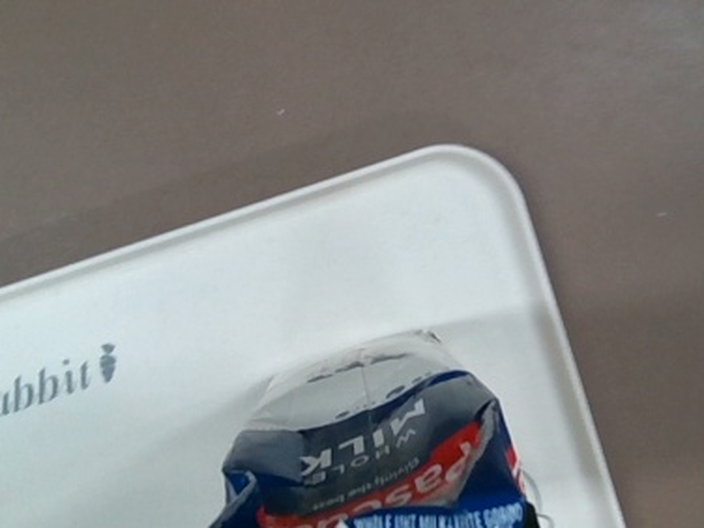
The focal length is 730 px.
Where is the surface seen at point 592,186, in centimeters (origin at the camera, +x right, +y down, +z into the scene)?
(10.5, -3.4, 30.9)

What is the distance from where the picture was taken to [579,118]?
30.8 centimetres

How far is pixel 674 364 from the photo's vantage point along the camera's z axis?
0.31 metres

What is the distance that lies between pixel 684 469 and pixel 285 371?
0.604 feet

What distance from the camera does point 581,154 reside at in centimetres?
30.8

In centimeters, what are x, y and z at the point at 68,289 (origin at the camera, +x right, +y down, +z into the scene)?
(-11.9, 1.1, 31.9)

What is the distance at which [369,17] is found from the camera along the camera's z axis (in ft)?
1.02

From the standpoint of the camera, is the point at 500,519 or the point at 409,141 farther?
the point at 409,141

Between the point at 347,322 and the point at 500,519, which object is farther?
the point at 347,322

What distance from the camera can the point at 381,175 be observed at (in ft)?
1.02

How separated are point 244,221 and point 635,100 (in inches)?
6.98

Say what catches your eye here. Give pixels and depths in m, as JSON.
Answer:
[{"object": "tray", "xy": [178, 366], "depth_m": 0.318}]

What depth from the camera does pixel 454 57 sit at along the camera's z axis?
0.31m

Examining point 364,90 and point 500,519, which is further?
point 364,90

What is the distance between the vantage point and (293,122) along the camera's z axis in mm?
314

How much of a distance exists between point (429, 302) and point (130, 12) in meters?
0.18

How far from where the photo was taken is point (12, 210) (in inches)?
12.67

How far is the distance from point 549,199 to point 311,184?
0.338 feet
